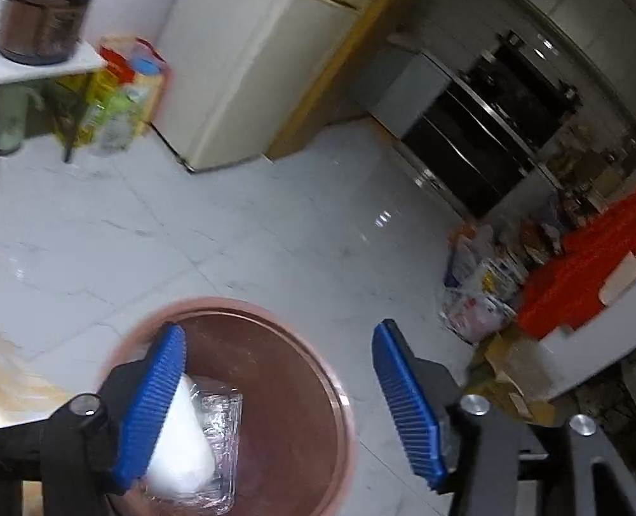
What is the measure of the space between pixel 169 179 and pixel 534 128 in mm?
2815

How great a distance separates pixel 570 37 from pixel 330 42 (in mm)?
2205

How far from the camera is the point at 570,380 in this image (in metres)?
1.591

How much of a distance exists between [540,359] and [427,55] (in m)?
2.223

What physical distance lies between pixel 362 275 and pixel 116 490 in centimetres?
174.2

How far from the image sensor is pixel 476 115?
2628mm

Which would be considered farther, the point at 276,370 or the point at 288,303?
the point at 288,303

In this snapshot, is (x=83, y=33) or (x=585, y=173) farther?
(x=585, y=173)

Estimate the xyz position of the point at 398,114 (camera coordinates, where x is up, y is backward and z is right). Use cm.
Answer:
(111.8, -290.4, 64.9)

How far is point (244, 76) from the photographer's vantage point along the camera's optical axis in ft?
3.968

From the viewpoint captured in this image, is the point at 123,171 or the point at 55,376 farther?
the point at 123,171

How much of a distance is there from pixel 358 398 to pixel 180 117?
126.9cm

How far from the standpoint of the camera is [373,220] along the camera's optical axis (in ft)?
7.024

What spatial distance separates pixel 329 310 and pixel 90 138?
1.124 metres

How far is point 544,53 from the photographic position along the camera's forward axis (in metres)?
2.459

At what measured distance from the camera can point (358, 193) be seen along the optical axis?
221.3 cm

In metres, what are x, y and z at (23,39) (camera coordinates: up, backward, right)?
(0.556, -0.670, -0.745)

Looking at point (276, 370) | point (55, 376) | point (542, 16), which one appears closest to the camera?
point (276, 370)

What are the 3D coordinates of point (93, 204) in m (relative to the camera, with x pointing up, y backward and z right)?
(0.174, -1.162, -0.756)

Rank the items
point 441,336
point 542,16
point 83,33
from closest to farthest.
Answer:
point 83,33
point 441,336
point 542,16

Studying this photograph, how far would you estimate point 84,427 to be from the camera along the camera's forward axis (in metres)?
0.068

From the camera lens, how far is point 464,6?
2.611 metres

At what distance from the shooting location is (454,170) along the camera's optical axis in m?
2.884
